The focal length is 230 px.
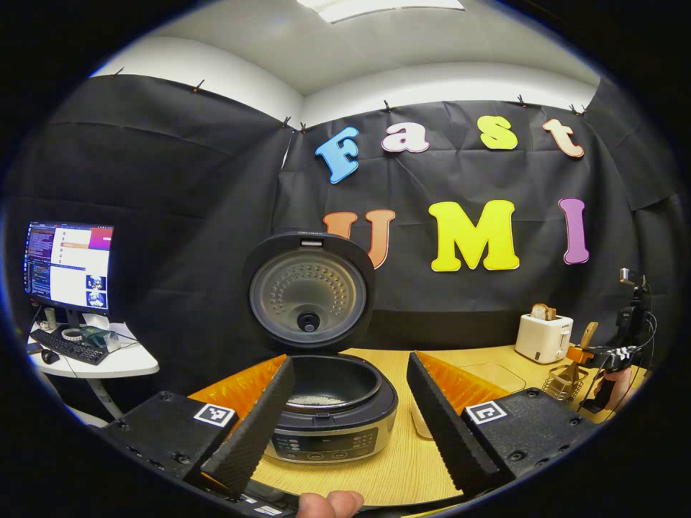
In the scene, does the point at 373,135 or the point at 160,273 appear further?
the point at 373,135

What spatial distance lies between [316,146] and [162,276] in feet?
3.260

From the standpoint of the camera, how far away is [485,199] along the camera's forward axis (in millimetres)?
669

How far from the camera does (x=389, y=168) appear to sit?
869mm

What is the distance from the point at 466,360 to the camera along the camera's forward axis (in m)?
0.594

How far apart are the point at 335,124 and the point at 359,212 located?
24.45 inches

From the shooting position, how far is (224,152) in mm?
810

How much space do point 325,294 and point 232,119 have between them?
3.468 ft

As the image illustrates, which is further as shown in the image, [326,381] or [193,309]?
[193,309]

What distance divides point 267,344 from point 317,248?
0.692ft

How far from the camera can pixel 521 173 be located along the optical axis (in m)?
0.600

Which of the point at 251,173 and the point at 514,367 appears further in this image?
the point at 251,173

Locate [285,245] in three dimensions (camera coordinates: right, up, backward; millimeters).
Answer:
(-81, 20, -300)

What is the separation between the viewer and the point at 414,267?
77.6cm

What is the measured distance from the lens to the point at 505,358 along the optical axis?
1.759 ft

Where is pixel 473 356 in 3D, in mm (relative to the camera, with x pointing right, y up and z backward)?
(425, -369, -610)

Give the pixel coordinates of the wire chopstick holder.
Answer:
[565,381]

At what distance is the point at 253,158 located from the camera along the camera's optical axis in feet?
3.109

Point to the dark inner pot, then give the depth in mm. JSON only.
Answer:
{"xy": [331, 384], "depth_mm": 339}
